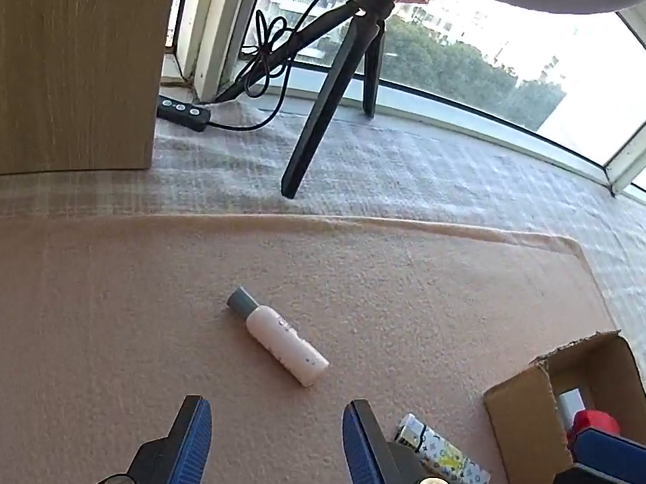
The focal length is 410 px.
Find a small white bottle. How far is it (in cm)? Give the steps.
Position in the image: (279, 337)
Endpoints: (232, 293), (319, 377)
Size in the image = √((319 - 232)² + (377 - 293)²) = 121 px
Physical size ≈ 7.3 cm
Distance from the camera = focal length × physical size / size in the image = 410 × 7.3 / 121 = 24.7 cm
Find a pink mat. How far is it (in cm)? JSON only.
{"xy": [9, 325], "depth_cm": 20.8}
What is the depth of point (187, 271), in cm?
26.3
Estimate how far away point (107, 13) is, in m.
0.190
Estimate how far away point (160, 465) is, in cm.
8.8
